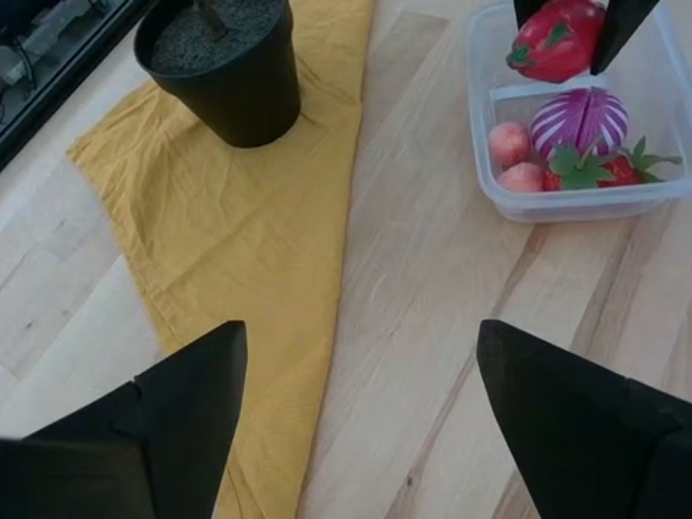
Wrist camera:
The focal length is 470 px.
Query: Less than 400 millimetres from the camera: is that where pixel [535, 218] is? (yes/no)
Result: Yes.
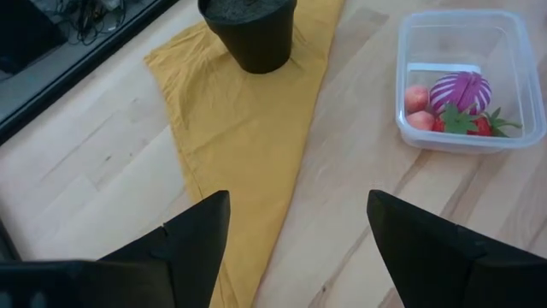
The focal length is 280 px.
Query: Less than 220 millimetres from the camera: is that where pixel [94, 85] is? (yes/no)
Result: No.
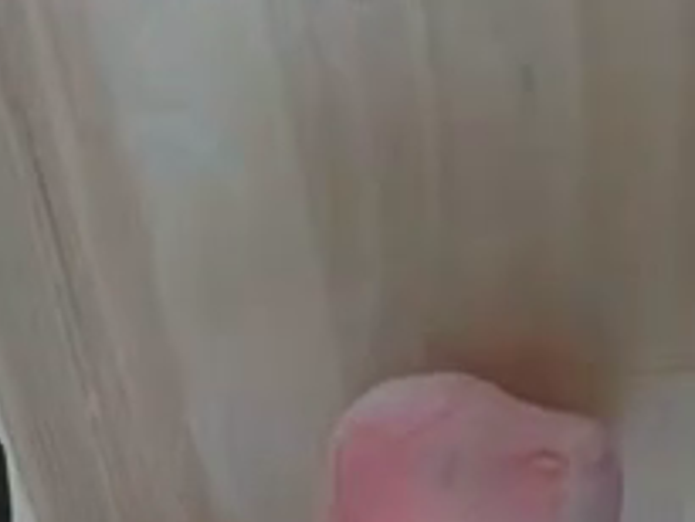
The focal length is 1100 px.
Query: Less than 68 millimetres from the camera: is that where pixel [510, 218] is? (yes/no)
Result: No.
